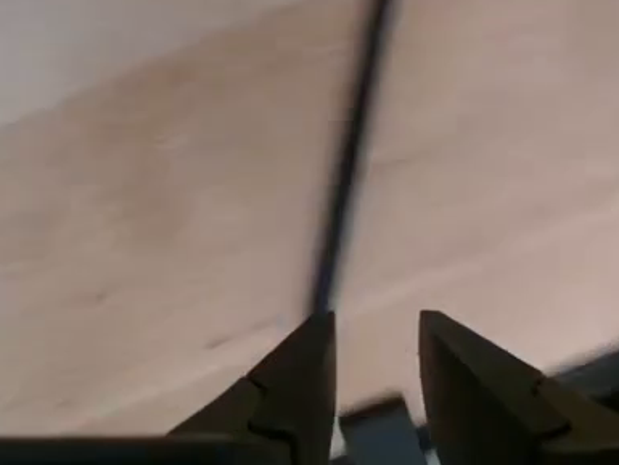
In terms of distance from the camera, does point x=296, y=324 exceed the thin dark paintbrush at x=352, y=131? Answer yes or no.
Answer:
yes
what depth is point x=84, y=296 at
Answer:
0.156 metres
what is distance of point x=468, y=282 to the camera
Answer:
0.171 metres
